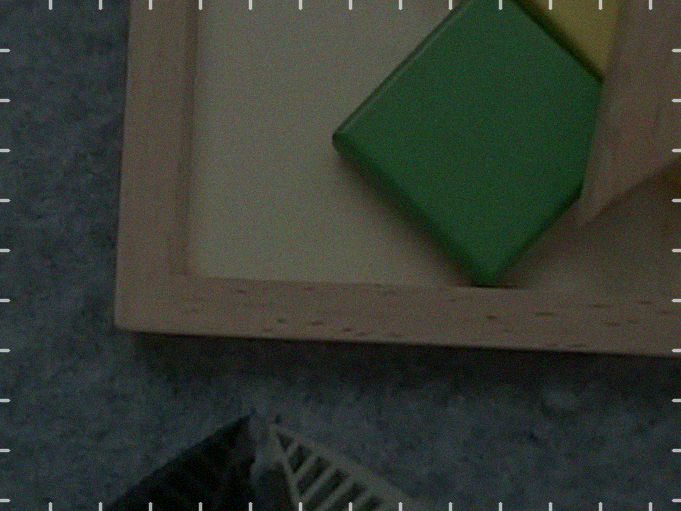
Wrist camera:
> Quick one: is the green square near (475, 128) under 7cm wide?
Yes.
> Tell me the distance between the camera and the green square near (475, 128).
Estimated at 11.9cm.
